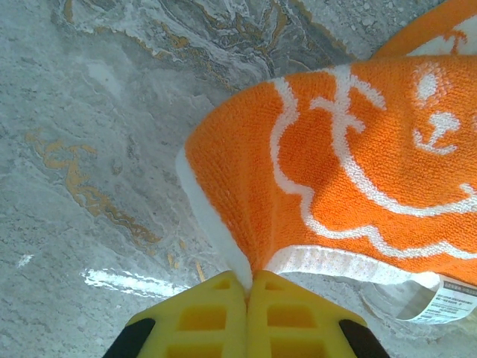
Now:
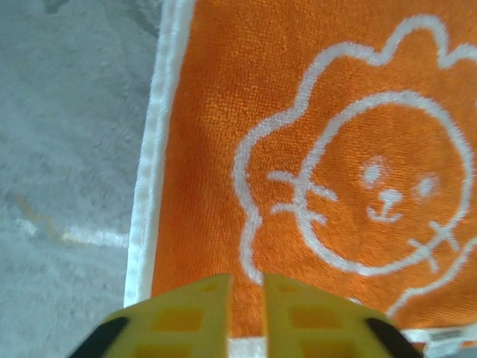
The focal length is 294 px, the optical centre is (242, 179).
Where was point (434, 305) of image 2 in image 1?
out of view
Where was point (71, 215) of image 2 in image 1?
hidden
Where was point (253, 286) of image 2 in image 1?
hidden
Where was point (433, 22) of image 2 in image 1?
out of view
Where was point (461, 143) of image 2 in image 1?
out of view
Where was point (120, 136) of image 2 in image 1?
hidden
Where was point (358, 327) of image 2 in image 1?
on the gripper
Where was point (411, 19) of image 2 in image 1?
out of view
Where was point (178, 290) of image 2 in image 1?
on the gripper
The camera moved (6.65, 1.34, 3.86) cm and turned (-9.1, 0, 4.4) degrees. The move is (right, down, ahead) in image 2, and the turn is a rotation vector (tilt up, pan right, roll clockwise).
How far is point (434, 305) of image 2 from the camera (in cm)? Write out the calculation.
In image 1: out of view, so can't triangulate
Estimated depth: about 17.8 cm
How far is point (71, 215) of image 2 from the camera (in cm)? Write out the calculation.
In image 1: hidden, so can't triangulate
Estimated depth: about 11.8 cm
